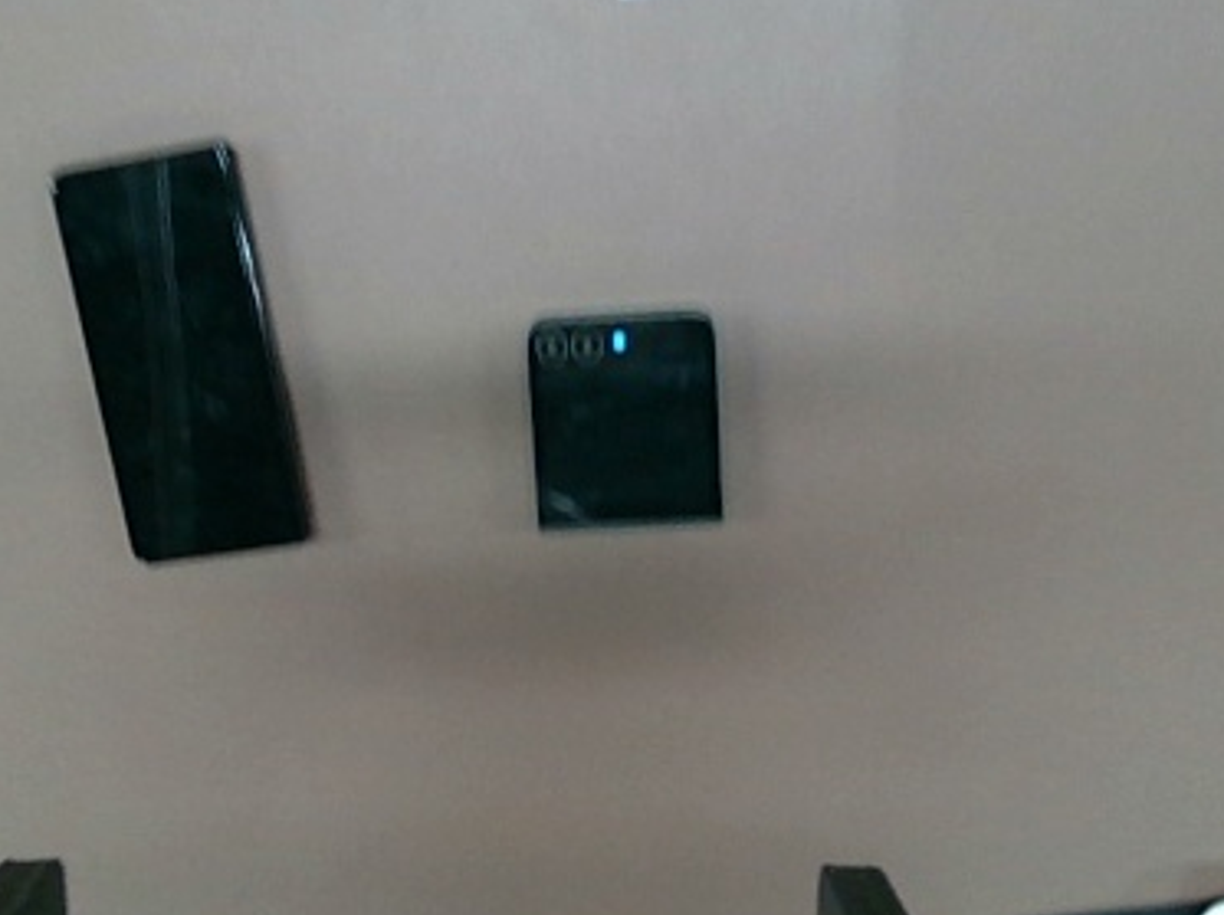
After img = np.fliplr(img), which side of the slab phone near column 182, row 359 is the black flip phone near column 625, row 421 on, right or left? Left
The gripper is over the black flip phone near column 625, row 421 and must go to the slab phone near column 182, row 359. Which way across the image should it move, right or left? Left
